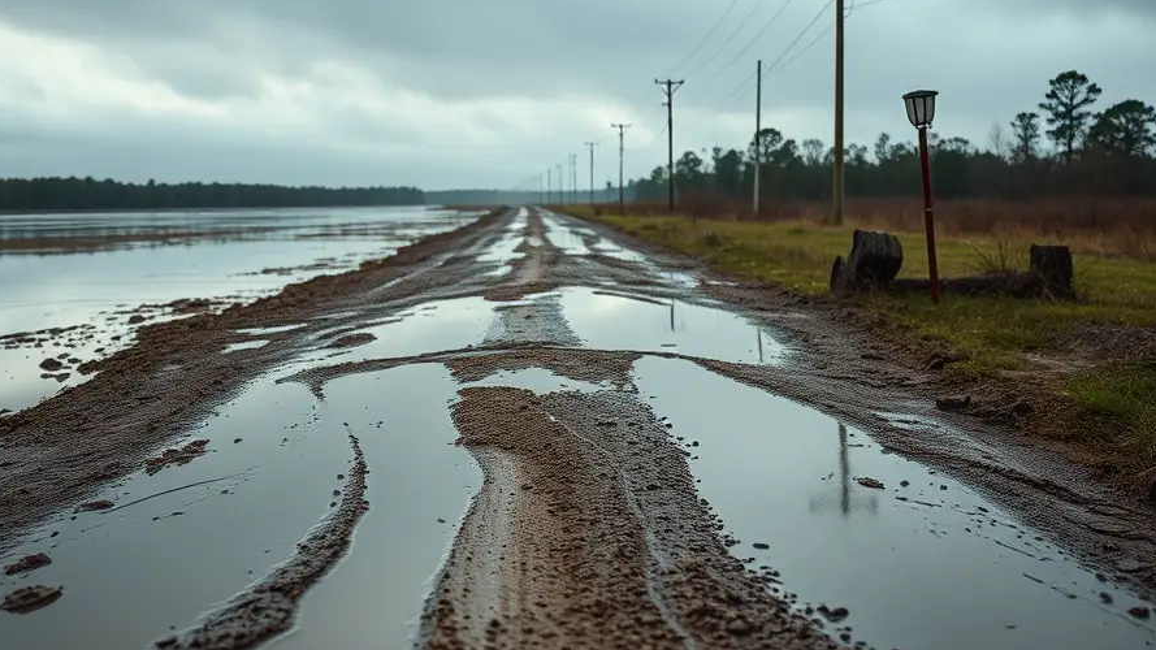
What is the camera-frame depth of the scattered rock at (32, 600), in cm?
385.7
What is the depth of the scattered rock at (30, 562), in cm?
427.1
